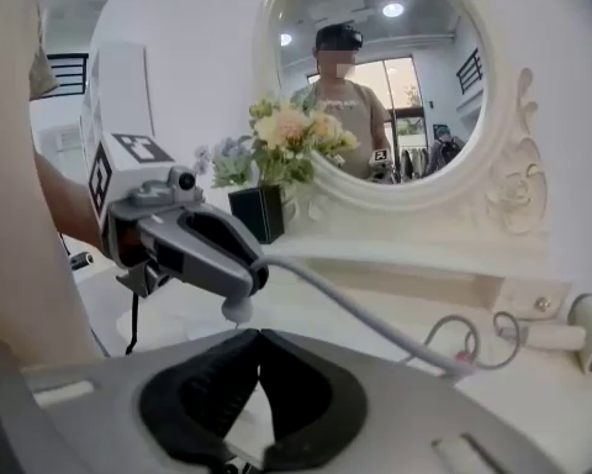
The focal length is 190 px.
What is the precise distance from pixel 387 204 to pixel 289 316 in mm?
295

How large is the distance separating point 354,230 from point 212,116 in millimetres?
573

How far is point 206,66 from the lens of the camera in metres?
0.457

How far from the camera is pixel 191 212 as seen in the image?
0.161 meters

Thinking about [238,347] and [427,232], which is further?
[427,232]

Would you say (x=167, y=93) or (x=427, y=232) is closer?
(x=427, y=232)

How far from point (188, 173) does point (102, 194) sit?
0.081 meters

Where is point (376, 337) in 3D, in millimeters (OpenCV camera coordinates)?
(130, 153, 268)

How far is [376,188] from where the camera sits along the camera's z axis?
37.7 cm

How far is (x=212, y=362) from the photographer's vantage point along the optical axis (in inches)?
2.40

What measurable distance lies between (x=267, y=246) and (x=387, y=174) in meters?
0.308

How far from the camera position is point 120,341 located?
24.8cm

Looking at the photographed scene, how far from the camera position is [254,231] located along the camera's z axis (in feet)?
1.315

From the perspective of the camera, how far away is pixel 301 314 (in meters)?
0.335

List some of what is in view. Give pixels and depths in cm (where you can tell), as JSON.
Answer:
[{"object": "hair dryer", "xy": [586, 347]}, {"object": "grey cord", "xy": [358, 307]}, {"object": "pale plug", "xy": [236, 312], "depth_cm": 13.5}, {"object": "white desk", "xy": [394, 263], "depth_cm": 30.7}, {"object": "dark vase", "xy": [257, 212], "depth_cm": 38.5}, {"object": "ornate oval mirror", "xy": [394, 84]}]

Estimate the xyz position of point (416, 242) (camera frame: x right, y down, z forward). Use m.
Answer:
(0.251, 0.011, 0.369)

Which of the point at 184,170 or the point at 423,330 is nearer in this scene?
the point at 184,170

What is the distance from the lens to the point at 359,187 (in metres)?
0.388
